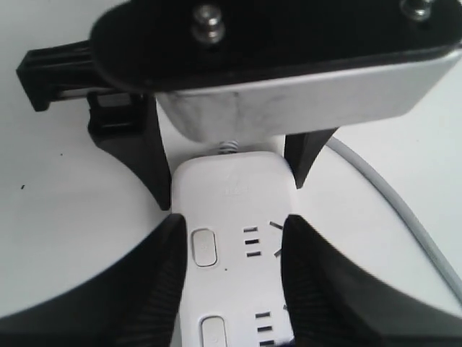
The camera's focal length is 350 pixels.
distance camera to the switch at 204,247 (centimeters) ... 18.6
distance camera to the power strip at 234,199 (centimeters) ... 19.5
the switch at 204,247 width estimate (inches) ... 0.5
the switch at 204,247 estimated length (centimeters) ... 1.9
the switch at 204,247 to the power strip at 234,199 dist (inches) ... 1.2
